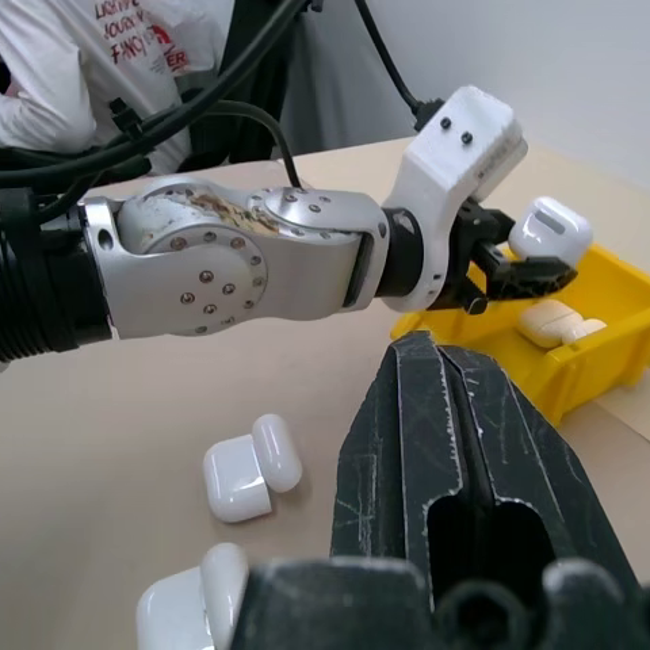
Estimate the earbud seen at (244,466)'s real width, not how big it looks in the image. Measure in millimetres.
51
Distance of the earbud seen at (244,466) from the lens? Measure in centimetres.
29.3
